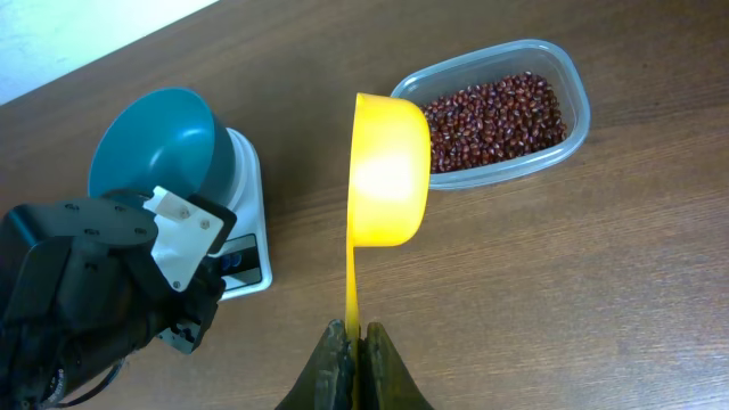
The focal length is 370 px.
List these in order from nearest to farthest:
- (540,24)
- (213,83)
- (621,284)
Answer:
(621,284)
(540,24)
(213,83)

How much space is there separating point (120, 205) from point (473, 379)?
0.309 meters

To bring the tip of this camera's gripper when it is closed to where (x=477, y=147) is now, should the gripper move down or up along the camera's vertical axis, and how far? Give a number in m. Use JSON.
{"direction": "up", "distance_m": 0.087}

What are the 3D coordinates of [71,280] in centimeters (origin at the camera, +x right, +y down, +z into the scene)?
(-15.7, 4.1, 19.8)

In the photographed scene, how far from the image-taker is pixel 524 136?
0.328m

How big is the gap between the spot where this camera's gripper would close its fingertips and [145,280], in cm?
18.5

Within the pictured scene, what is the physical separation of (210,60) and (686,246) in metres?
0.617

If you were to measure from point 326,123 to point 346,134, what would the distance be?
34mm

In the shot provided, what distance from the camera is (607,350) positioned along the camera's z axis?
0.296 metres

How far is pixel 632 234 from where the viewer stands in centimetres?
31.4

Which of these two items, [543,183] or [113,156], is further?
[113,156]

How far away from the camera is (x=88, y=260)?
19.8 centimetres

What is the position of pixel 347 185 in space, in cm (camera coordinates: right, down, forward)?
(-1.5, -2.2, 41.9)

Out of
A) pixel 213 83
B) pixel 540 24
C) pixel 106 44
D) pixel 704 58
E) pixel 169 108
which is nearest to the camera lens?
pixel 704 58

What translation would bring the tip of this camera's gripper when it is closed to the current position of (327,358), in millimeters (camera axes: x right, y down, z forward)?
(-6, -5, -23)

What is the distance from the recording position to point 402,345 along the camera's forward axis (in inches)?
13.68

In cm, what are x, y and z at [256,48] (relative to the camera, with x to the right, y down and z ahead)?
(-15.3, -22.8, 53.8)

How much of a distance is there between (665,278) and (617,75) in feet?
0.643

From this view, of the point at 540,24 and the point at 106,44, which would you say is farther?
the point at 106,44

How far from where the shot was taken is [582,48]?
1.242 ft

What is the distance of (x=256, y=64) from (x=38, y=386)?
0.444m

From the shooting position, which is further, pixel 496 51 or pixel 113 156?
pixel 113 156

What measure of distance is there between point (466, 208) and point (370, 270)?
114mm

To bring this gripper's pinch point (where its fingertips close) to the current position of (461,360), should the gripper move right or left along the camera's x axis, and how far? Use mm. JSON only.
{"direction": "right", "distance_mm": 90}

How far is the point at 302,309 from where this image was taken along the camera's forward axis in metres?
0.391

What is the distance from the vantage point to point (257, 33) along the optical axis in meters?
0.547

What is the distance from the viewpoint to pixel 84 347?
21.8 cm
